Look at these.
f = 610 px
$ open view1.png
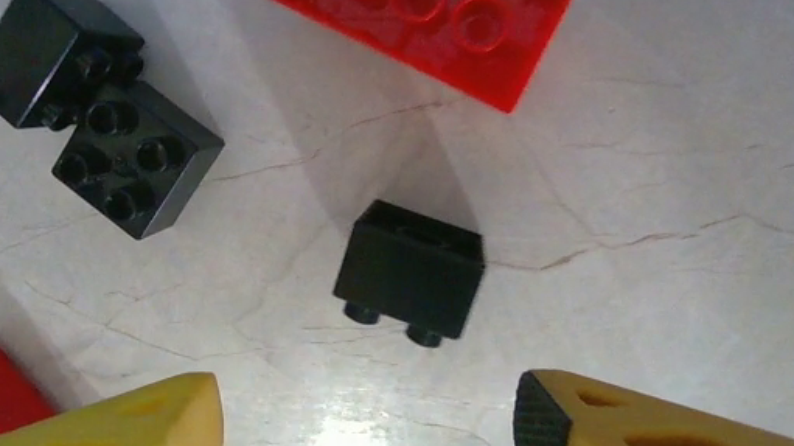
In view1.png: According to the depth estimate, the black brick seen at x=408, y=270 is 13.9 centimetres from the camera.
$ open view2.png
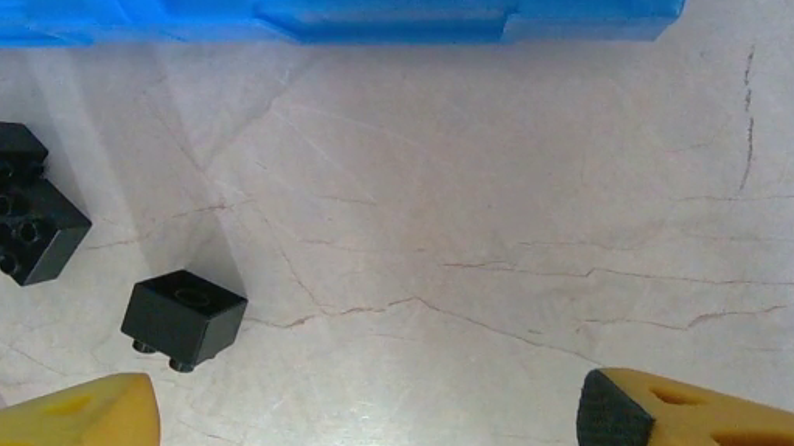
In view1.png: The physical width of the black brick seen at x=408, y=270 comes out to 3.1 centimetres.
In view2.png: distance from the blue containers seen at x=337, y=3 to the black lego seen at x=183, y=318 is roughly 11.8 centimetres
